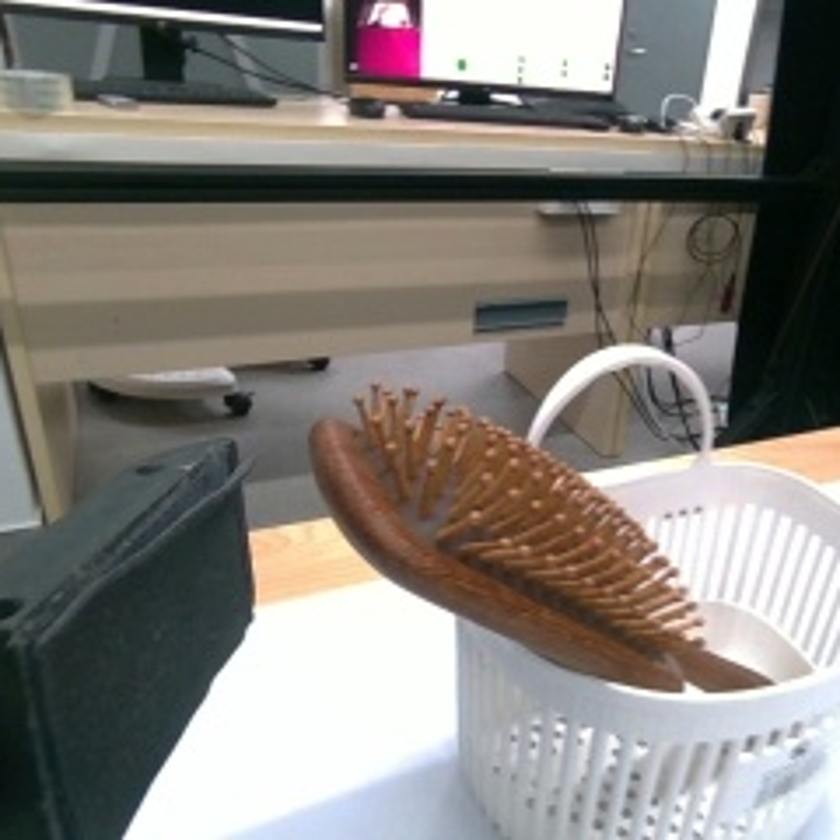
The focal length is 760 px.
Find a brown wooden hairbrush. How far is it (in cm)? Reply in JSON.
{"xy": [477, 519], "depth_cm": 18.2}
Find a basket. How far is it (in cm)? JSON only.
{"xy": [600, 761], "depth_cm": 21.8}
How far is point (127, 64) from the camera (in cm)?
164.1
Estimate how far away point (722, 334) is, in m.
2.035
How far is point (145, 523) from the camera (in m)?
0.072
